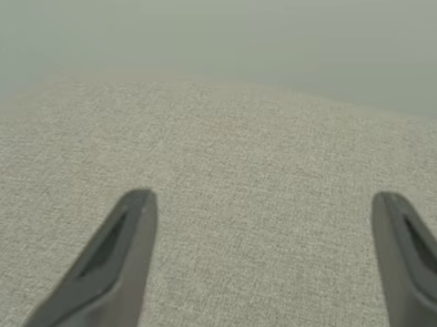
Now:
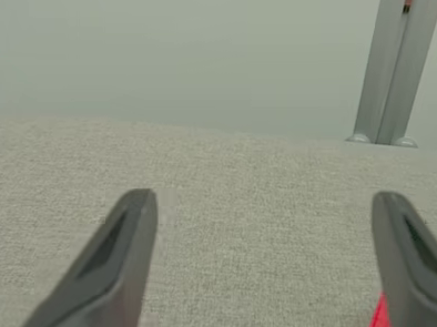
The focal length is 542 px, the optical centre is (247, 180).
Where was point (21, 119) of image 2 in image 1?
[182, 76]
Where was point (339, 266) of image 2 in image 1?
out of view
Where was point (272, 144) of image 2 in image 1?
[423, 124]
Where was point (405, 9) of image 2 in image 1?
out of view
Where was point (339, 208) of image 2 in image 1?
out of view
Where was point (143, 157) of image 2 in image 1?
[300, 123]
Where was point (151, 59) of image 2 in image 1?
[289, 32]
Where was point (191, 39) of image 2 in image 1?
[331, 15]
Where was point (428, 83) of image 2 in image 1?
out of view
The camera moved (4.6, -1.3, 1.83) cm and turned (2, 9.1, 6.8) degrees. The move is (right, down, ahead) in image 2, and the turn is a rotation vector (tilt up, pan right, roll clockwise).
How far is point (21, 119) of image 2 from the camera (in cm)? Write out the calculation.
In image 1: (182, 76)
Lens distortion: small
With the camera's turn undone = (182, 76) rotated by (-2, -9.1, -6.8) degrees = (82, 106)
Disparity in x = 82 − 21 = 61 px
Pixels from centre = 82 − 247 = -165 px
Depth = (focal length × move right − pixels from centre × move ahead) / disparity = (542 × 4.6 − (-165) × 1.83) / 61 = (2493.2 − (-301.95)) / 61 = 2795.15 / 61 = 45.8 cm
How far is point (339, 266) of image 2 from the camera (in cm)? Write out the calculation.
In image 1: out of view, so can't triangulate
Depth ≈ 30.0 cm
